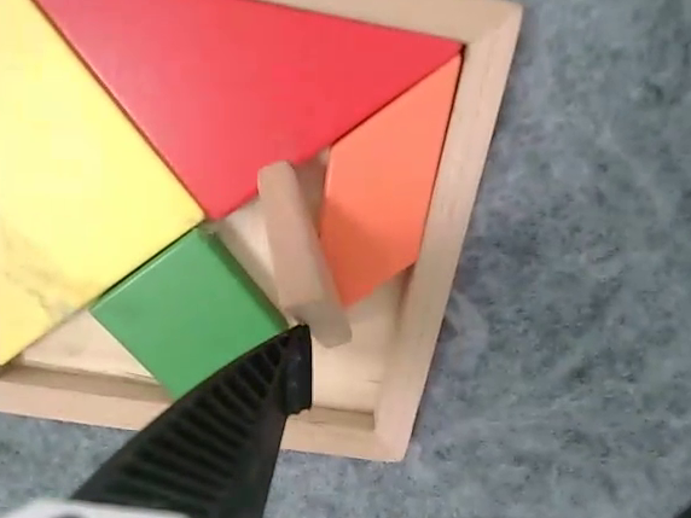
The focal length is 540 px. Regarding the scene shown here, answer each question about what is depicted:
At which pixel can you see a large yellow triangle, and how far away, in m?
(63, 172), 0.124 m

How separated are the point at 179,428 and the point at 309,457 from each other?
0.267 feet

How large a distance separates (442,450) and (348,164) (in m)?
0.093

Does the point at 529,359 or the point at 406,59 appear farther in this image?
the point at 529,359

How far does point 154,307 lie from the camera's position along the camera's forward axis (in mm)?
136

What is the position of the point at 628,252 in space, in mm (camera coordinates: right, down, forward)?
(76, -2, 146)

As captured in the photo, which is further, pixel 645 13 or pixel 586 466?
pixel 586 466

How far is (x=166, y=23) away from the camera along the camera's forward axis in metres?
0.115

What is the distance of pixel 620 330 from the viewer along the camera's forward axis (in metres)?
0.153

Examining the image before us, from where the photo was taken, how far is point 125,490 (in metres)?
0.079

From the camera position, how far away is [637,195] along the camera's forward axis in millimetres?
141

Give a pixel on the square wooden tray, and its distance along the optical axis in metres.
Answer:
[480,147], 0.126 metres

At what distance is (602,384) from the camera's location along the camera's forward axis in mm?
158

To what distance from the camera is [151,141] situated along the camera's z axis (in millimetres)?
123

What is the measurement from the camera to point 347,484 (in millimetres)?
167

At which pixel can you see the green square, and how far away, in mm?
(191, 310), 137 mm

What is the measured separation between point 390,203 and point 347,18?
0.136ft

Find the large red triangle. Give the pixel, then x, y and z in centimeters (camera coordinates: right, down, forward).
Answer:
(239, 87), at (-2.3, -3.8, 11.9)

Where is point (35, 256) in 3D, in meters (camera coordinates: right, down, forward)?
(-0.074, -0.001, 0.131)

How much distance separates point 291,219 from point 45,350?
0.082 m

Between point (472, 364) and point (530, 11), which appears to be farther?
point (472, 364)
